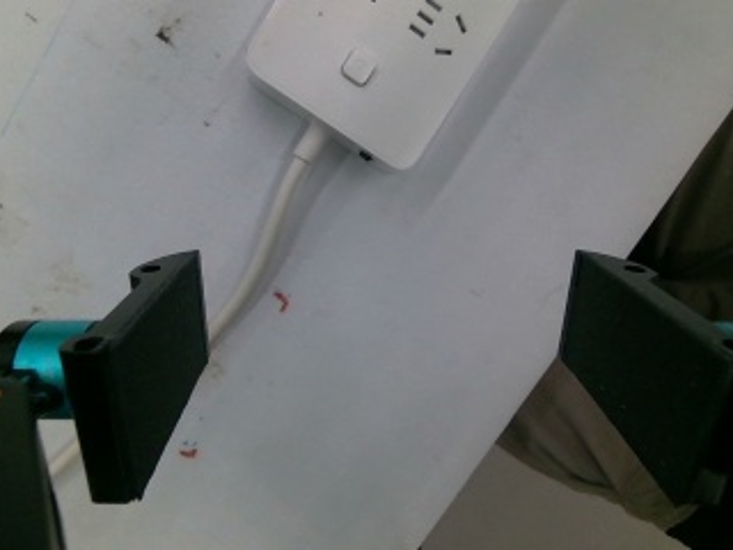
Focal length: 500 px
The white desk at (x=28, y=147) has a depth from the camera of 0.221 meters.
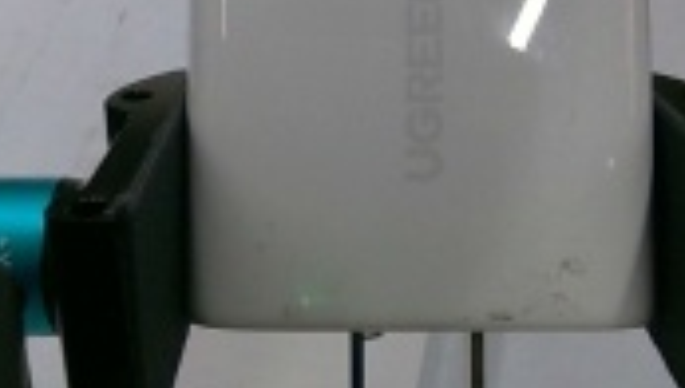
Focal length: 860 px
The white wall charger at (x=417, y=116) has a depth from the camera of 0.095 meters.
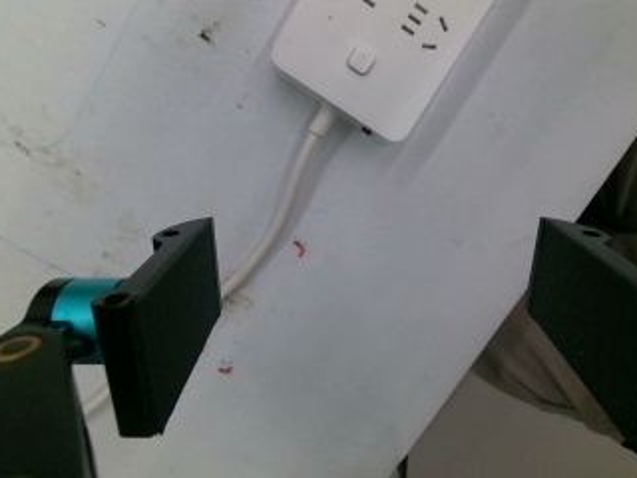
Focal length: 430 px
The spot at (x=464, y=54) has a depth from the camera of 0.256 meters.
